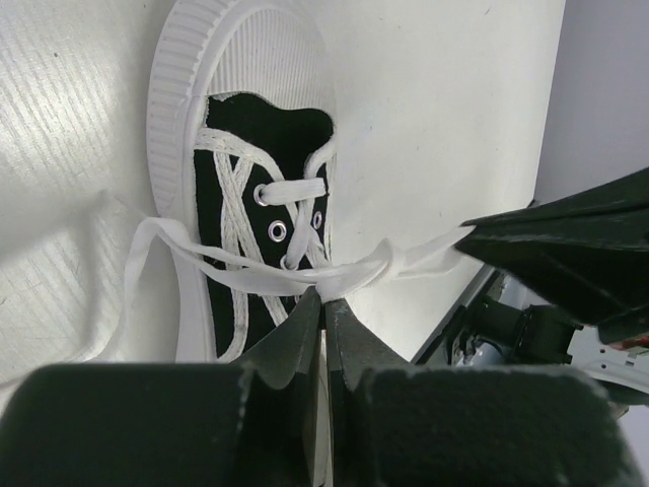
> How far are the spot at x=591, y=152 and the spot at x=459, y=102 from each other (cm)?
The distance is about 42.7 centimetres.
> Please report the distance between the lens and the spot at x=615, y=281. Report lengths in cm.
It's 17.7 centimetres away.
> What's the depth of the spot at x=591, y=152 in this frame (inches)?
Roughly 26.3 inches from the viewpoint.
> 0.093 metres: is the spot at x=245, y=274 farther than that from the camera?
Yes.
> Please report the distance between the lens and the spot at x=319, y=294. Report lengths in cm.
Close to 13.5 centimetres.
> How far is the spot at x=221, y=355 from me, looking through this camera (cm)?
It's 16.8 centimetres away.
